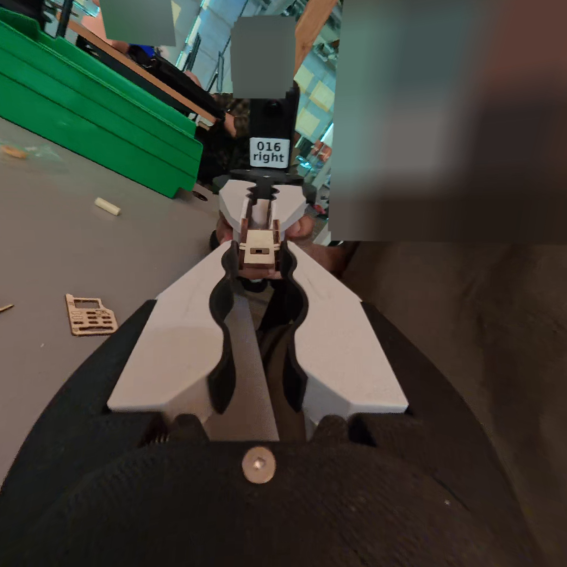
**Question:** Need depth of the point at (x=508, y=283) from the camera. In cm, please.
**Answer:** 19.1 centimetres

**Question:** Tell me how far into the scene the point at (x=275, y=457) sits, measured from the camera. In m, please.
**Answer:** 0.053 metres

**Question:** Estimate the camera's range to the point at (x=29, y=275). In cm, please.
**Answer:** 18.7 centimetres

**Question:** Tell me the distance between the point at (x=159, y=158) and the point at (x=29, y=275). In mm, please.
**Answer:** 278 millimetres

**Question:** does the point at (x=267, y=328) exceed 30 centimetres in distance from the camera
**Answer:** Yes

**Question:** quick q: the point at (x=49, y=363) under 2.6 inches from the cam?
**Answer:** No

